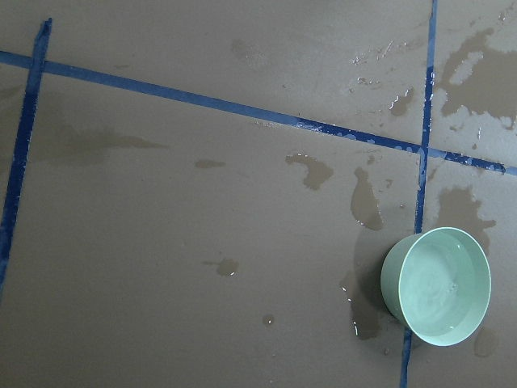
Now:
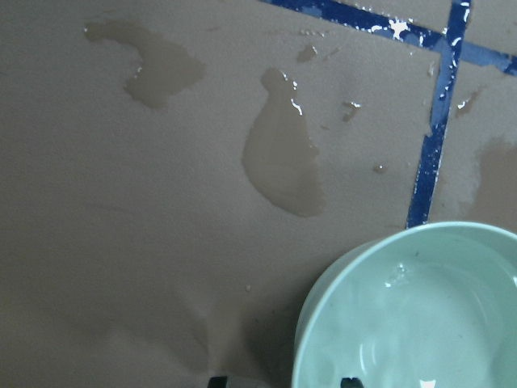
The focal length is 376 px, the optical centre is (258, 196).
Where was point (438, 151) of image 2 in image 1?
[423, 196]
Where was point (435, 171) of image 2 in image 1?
[423, 205]
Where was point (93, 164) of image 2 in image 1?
[294, 217]
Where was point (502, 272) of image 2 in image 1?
[454, 244]
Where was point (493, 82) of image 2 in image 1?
[441, 164]
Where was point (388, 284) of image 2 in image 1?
[413, 255]
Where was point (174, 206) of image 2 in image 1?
[327, 231]
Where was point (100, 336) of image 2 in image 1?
[304, 291]
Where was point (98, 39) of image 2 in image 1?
[292, 162]
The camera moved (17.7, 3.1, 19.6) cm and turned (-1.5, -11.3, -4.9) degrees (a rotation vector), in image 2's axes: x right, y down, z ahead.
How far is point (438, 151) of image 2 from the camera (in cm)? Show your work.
Same point in image 1: (423, 196)
Lens distortion: small
With the camera's turn undone = (423, 196) rotated by (1.5, 11.3, 4.9) degrees = (521, 205)
Parallax in x = 521 - 438 = 83 px
Pixels from centre = 521 - 258 = 263 px
Depth = (focal length * move right - pixels from centre * move ahead) / parallax = (376 * 17.7 - 263 * 19.6) / 83 = (6655.2 - 5154.8) / 83 = 1500.4 / 83 = 18.1 cm
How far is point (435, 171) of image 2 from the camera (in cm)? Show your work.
Same point in image 1: (423, 205)
Lens distortion: small
With the camera's turn undone = (423, 205) rotated by (1.5, 11.3, 4.9) degrees = (520, 215)
Parallax in x = 520 - 435 = 85 px
Pixels from centre = 520 - 258 = 262 px
Depth = (focal length * move right - pixels from centre * move ahead) / parallax = (376 * 17.7 - 262 * 19.6) / 85 = (6655.2 - 5135.2) / 85 = 1520 / 85 = 17.9 cm
